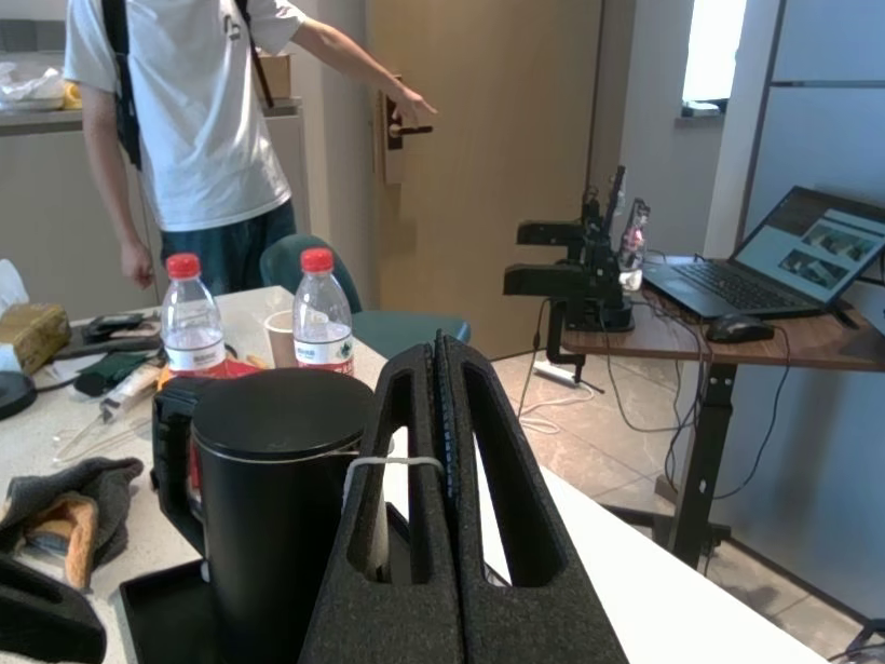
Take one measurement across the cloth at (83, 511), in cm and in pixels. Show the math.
True size ≈ 10.8 cm
Edges: (13, 479), (127, 532)
Size in the image = sqrt((127 - 13)^2 + (532 - 479)^2) = 126 px
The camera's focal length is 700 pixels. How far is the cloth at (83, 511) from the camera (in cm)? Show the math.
Depth = focal length * true size / size in the image = 700 * 10.8 / 126 = 60.0 cm
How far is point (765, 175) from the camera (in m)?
1.50
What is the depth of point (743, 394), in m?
1.58
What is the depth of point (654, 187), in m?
3.10
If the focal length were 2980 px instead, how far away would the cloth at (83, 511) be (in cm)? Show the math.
Depth = focal length * true size / size in the image = 2980 * 10.8 / 126 = 255.4 cm
